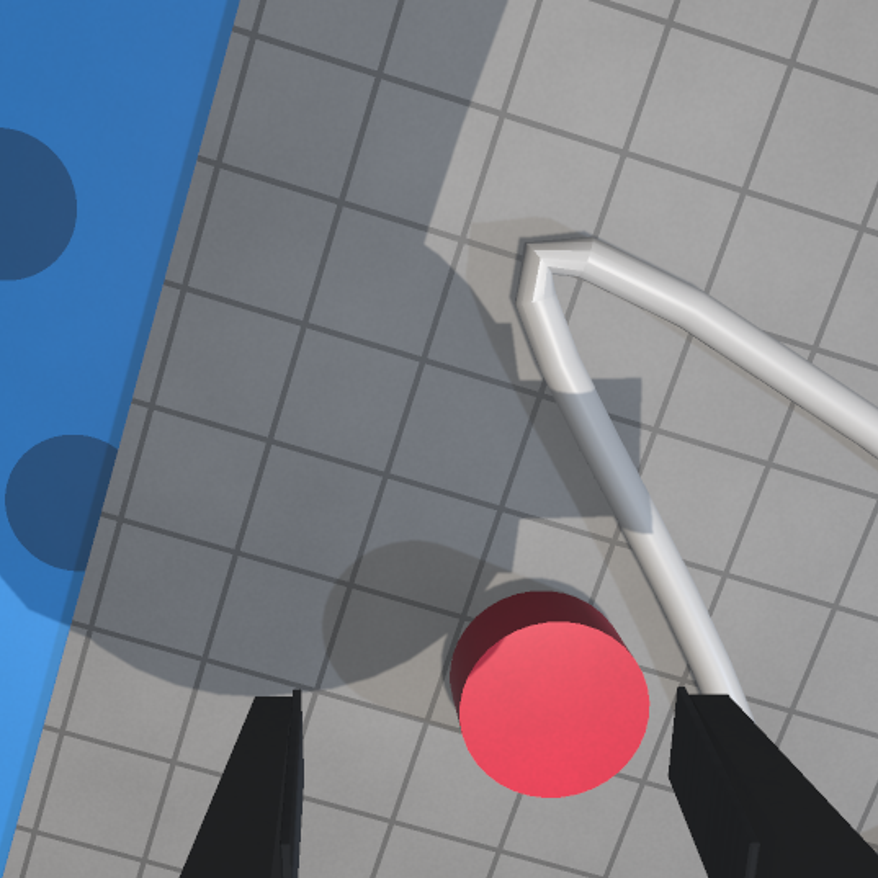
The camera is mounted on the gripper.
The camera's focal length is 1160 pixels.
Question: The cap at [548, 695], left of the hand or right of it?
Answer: Right

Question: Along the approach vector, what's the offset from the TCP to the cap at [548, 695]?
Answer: 58 millimeters

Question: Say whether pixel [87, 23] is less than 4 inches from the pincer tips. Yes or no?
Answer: No

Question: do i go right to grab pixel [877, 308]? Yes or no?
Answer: Yes

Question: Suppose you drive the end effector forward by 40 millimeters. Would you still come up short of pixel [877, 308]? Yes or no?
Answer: Yes

